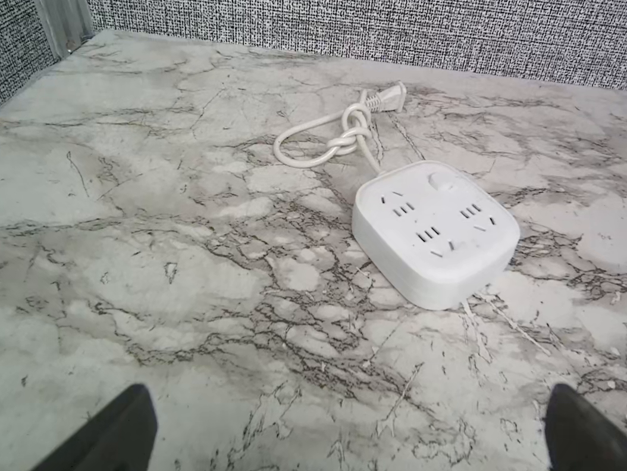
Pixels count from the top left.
(1) Suppose the photo fades out column by column, beginning on the right. Is the white cube socket gone before the middle of the picture?
A: yes
B: no
Solution: A
(2) Looking at this photo's reflection in a mirror, which side of the picture is the white cube socket on, left or right?
A: left
B: right
Solution: A
